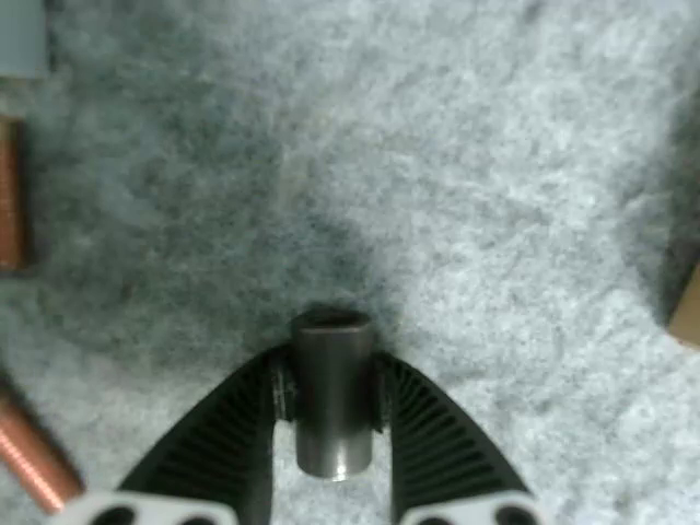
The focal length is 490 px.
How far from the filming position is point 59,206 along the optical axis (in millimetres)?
107

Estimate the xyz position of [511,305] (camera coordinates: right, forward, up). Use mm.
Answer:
(35, 117, -10)

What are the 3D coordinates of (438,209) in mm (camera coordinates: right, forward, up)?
(17, 113, 12)

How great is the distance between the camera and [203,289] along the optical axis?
0.112 metres

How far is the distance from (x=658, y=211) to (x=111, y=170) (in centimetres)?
12.4

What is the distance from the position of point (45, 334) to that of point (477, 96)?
0.110 meters

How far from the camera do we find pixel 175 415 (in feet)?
0.379

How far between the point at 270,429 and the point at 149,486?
0.028 metres

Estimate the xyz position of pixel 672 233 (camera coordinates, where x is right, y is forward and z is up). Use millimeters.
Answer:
(73, 117, 7)

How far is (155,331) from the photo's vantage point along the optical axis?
11.3 cm

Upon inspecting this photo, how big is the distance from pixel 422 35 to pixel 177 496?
99 millimetres

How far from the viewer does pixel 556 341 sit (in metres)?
0.119

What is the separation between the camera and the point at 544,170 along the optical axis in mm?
113

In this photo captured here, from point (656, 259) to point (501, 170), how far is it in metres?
0.044

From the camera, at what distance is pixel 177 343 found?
0.113 metres

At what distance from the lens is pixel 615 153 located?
114 millimetres

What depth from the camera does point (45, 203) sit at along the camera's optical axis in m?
0.107

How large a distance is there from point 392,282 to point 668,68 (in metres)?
0.080
